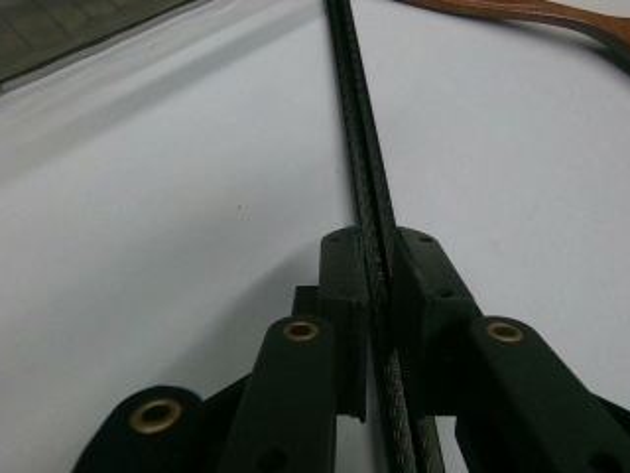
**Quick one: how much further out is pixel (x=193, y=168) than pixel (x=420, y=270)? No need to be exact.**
5 cm

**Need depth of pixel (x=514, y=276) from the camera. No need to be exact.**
13 cm

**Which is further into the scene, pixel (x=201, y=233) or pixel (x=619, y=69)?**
pixel (x=619, y=69)

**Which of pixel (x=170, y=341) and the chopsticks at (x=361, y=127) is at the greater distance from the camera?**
the chopsticks at (x=361, y=127)

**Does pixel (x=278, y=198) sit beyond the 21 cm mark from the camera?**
no

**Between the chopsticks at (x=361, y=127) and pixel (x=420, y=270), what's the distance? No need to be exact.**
8 cm

